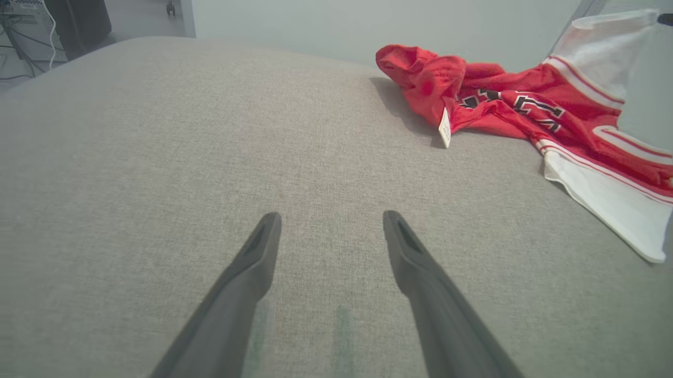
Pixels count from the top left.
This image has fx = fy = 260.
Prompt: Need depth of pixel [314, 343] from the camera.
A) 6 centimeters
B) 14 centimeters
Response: B)

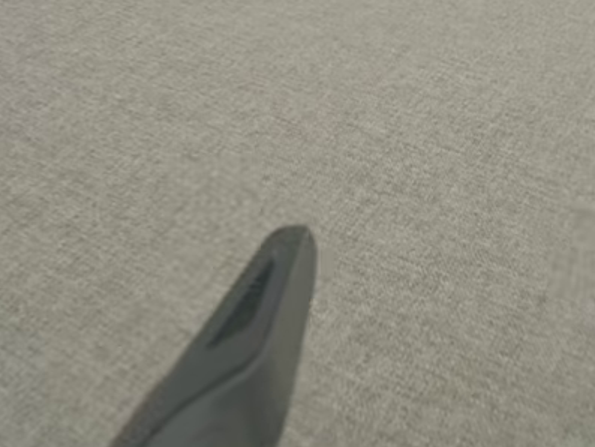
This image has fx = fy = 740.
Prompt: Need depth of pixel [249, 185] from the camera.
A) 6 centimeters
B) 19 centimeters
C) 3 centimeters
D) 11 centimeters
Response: B)

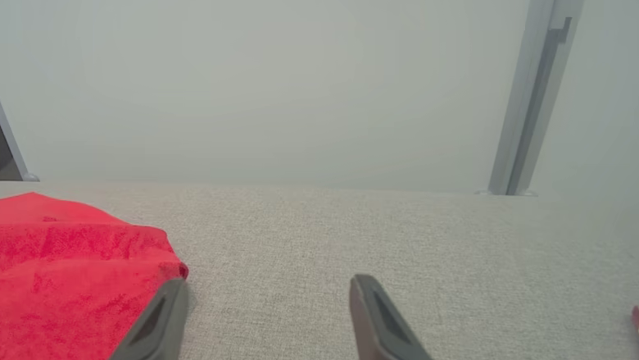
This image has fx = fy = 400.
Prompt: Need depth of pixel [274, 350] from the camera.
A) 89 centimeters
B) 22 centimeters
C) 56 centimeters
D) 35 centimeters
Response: B)

